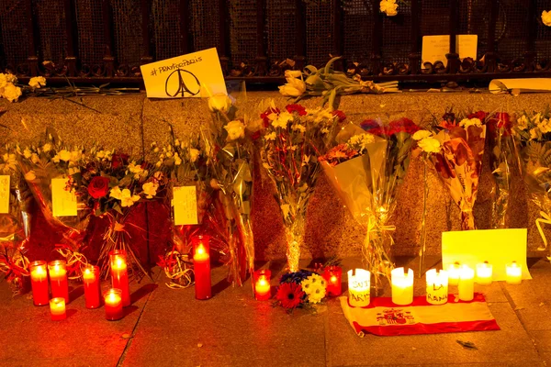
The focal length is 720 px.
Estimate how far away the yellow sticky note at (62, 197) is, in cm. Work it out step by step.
Endpoints: (63, 177), (65, 216)
Physical span ≈ 20.9 cm
Span in pixels = √((65 - 63)² + (216 - 177)²) = 39 px
Depth = focal length · physical span / span in pixels = 720 · 20.9 / 39 = 385.8 cm
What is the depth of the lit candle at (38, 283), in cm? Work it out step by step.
Endpoints: (37, 261), (41, 306)
Physical span ≈ 24.1 cm
Span in pixels = √((41 - 37)² + (306 - 261)²) = 45 px
Depth = focal length · physical span / span in pixels = 720 · 24.1 / 45 = 385.6 cm
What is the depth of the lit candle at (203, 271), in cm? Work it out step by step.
Endpoints: (200, 235), (203, 300)
Physical span ≈ 34.8 cm
Span in pixels = √((203 - 200)² + (300 - 235)²) = 65 px
Depth = focal length · physical span / span in pixels = 720 · 34.8 / 65 = 385.5 cm
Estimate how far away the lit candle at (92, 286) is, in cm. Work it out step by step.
Endpoints: (89, 264), (93, 309)
Physical span ≈ 23.4 cm
Span in pixels = √((93 - 89)² + (309 - 264)²) = 45 px
Depth = focal length · physical span / span in pixels = 720 · 23.4 / 45 = 374.4 cm
